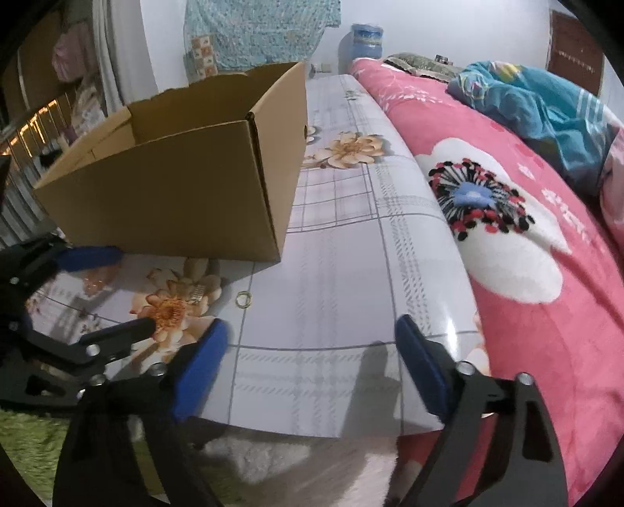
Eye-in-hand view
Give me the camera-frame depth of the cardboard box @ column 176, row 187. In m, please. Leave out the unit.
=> 0.122
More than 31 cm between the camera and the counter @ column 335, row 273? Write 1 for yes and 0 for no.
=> 0
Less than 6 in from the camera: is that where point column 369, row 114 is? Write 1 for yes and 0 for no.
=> 0
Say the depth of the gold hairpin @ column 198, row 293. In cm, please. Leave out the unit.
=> 17.0
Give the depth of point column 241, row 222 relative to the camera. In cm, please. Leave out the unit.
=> 14.8
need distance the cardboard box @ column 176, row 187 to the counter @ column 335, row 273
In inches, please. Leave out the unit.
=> 4.7
